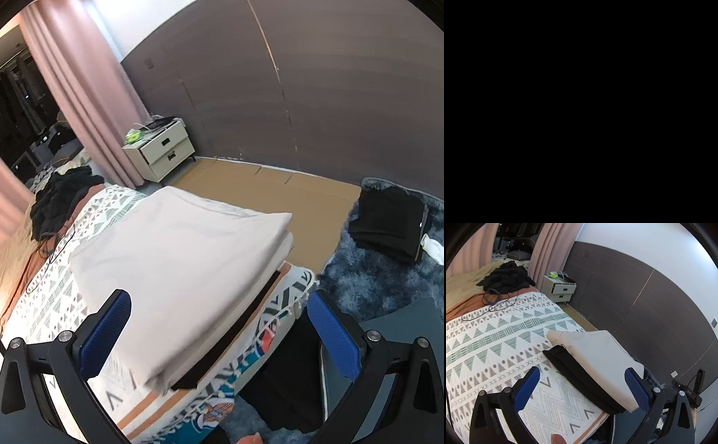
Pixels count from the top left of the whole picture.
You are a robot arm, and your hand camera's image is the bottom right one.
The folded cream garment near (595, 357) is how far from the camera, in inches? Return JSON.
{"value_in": 13.3}

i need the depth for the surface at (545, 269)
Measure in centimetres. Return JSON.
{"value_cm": 123.8}

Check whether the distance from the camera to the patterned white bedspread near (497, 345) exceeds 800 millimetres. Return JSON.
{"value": false}

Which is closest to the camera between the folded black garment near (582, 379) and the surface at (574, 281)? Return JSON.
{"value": "folded black garment near (582, 379)"}

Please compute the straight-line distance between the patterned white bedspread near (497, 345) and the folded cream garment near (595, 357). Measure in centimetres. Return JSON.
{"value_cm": 42.0}

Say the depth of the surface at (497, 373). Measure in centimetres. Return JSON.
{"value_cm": 27.6}

